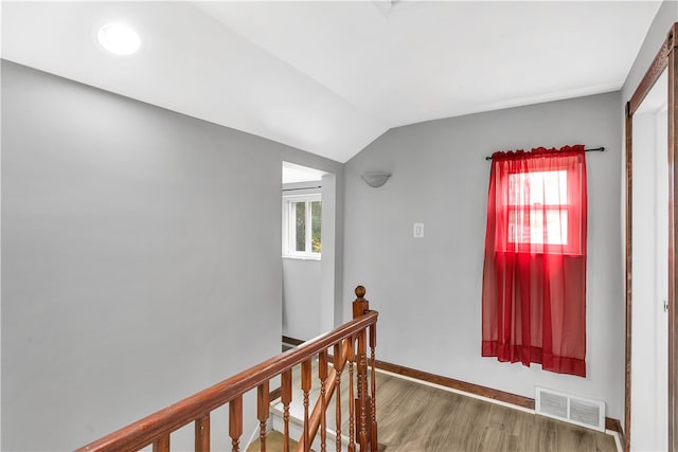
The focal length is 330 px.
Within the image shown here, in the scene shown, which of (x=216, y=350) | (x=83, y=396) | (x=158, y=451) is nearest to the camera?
(x=158, y=451)

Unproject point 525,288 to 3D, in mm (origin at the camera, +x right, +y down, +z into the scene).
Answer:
(1446, 483, 2553)

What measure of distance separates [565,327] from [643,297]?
0.67 m

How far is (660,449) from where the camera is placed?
1739 mm

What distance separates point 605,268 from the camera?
7.72ft

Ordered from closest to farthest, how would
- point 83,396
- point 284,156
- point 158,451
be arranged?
1. point 158,451
2. point 83,396
3. point 284,156

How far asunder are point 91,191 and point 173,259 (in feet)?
1.88

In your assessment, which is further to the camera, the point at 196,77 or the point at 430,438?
the point at 430,438

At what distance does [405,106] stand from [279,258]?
1.66 metres

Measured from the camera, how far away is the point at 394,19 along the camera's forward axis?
1.63 metres

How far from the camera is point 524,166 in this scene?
101 inches

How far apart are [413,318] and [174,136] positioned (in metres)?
2.48

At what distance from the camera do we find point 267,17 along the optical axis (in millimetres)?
1604

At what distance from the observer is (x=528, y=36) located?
174cm

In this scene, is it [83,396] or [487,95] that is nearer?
[83,396]

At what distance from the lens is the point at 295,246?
4.59 metres

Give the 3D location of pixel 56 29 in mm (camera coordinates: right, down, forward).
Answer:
(-1162, -811, 1358)

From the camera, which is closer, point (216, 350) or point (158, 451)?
point (158, 451)

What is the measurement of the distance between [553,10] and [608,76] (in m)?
0.96

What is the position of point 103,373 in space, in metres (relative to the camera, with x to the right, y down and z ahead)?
(-1.21, 0.76, 1.70)

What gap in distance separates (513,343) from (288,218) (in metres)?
3.05

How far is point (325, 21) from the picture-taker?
1.65 m

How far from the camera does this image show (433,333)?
3.01m
